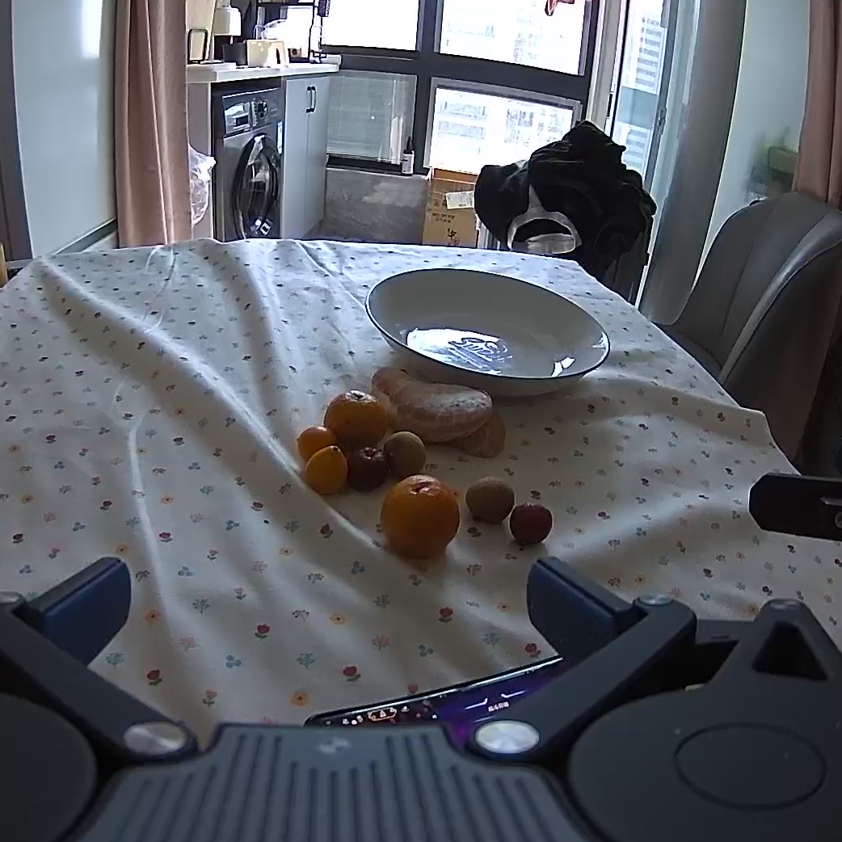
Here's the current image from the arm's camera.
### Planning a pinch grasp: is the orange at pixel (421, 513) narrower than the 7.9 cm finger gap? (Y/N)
Y

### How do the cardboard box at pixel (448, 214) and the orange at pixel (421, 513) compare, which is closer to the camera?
the orange

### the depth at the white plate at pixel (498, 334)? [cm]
~52.8 cm

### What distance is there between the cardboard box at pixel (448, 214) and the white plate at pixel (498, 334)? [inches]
~87.9 in

